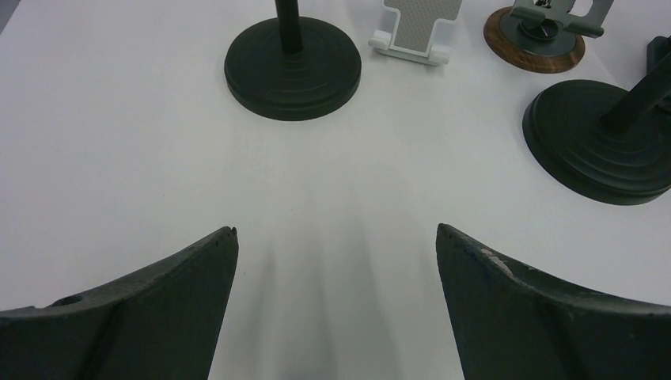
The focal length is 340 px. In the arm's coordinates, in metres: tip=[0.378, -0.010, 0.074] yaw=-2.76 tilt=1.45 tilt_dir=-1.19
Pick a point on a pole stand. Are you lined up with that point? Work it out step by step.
Pole stand: pixel (292, 73)
Spot straight below the gripper: (335, 279)
Gap right in the picture ~ -0.033 m
Gap up in the picture ~ 0.156 m
Picture right, in the arm's axes = (cos(yaw), sin(yaw)) = (cos(-2.76), sin(-2.76)) = (-0.928, -0.372)
Picture up, in the arm's axes = (-sin(yaw), cos(yaw)) = (0.372, -0.928)
Move = gap right * picture right + gap up * picture up = -0.033 * (-0.928, -0.372) + 0.156 * (0.372, -0.928) = (0.089, -0.132) m
Target = tip + move = (0.378, -0.010) + (0.089, -0.132) = (0.467, -0.142) m
Distance to move = sqrt(0.089**2 + (-0.132)**2) = 0.159 m
Lined up (within 0.02 m)? 0.159 >= 0.02, so no
